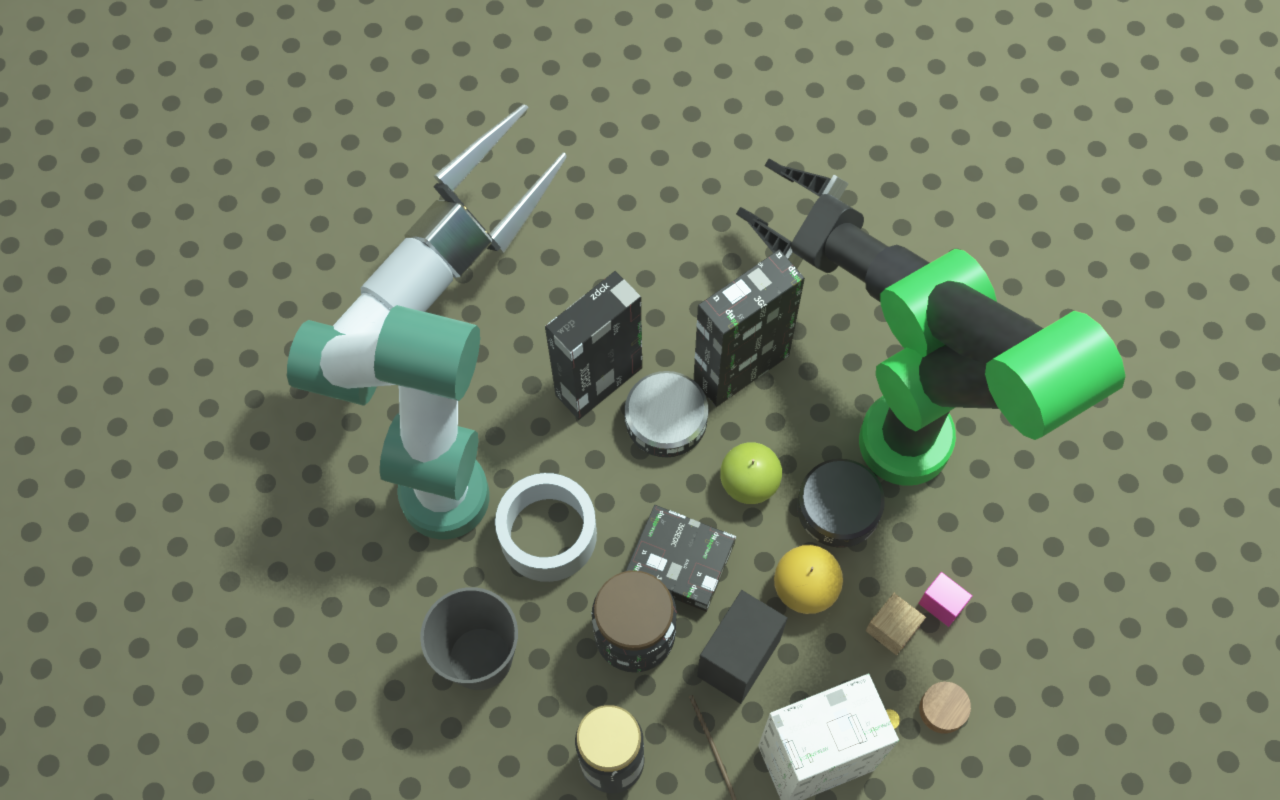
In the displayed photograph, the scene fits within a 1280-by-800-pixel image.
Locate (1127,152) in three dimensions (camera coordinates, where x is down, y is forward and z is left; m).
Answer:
(-0.275, 1.732, -0.542)

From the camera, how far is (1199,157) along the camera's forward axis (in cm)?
172.9

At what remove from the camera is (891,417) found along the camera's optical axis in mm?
1517

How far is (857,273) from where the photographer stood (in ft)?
4.841

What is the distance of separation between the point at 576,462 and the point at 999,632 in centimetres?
45.5

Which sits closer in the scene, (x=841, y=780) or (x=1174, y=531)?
(x=841, y=780)

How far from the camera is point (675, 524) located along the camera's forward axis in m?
1.546

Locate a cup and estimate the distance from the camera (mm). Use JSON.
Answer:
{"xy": [470, 637], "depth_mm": 1526}

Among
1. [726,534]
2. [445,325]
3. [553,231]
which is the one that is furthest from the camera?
[553,231]

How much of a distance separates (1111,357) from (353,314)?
0.722 metres

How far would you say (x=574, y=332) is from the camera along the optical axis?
1.464 m

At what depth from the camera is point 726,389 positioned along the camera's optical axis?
62.70 inches

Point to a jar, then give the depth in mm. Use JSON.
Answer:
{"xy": [610, 749], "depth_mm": 1356}

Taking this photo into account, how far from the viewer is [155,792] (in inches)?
58.14

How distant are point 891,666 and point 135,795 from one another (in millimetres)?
733

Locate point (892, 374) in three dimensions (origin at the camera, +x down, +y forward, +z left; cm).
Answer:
(-2.3, 141.6, -23.0)

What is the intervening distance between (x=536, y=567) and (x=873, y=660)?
341 mm

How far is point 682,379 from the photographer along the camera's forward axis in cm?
159.5

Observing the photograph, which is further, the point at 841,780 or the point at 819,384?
the point at 819,384
